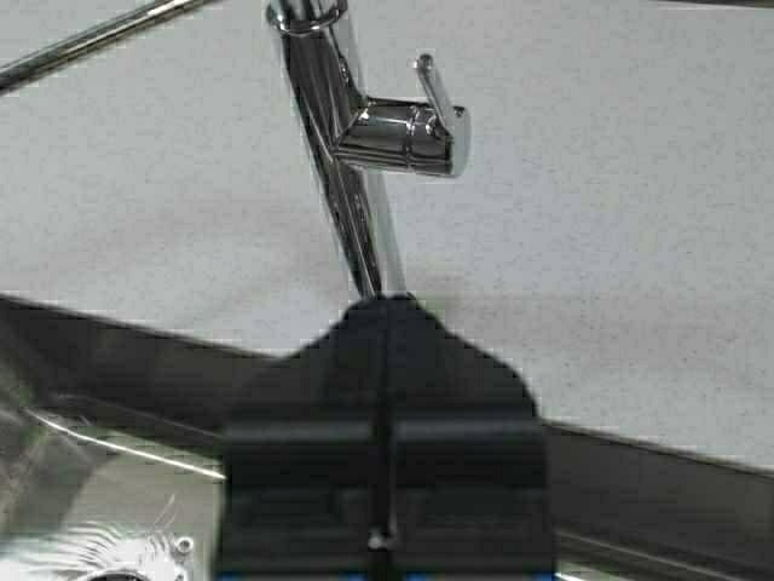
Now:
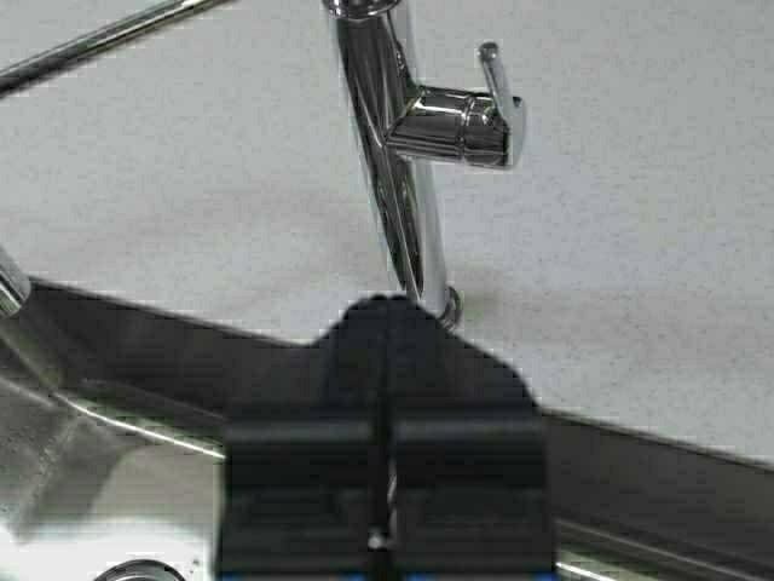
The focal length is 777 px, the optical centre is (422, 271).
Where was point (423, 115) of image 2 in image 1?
[370, 125]
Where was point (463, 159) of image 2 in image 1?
[410, 168]
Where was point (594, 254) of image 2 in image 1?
[550, 258]
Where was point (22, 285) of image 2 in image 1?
out of view
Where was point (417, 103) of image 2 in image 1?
[364, 113]
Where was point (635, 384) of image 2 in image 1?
[590, 384]
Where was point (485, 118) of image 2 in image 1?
[428, 127]
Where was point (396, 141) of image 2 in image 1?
[344, 151]
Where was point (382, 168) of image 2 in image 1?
[334, 178]
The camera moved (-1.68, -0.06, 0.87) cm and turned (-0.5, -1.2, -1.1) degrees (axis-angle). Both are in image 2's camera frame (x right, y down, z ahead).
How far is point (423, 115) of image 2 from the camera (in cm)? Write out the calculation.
Same point in image 1: (370, 125)
Lens distortion: small
Corrected for the turn = (370, 125) rotated by (0.5, 1.2, 1.1) degrees = (389, 117)
Disparity in x = 389 - 423 = -34 px
Pixels from centre = 389 - 422 = -33 px
Depth = (focal length * move right - pixels from centre * move ahead) / disparity = (777 * (-1.68) - (-33) * 0.87) / (-34) = (-1305.36 - (-28.71)) / (-34) = -1276.65 / (-34) = 37.5 cm
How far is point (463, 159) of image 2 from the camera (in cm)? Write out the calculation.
Same point in image 1: (410, 168)
Lens distortion: small
Corrected for the turn = (410, 168) rotated by (0.5, 1.2, 1.1) degrees = (428, 161)
Disparity in x = 428 - 463 = -35 px
Pixels from centre = 428 - 422 = 6 px
Depth = (focal length * move right - pixels from centre * move ahead) / disparity = (777 * (-1.68) - 6 * 0.87) / (-35) = (-1305.36 - 5.22) / (-35) = -1310.58 / (-35) = 37.4 cm
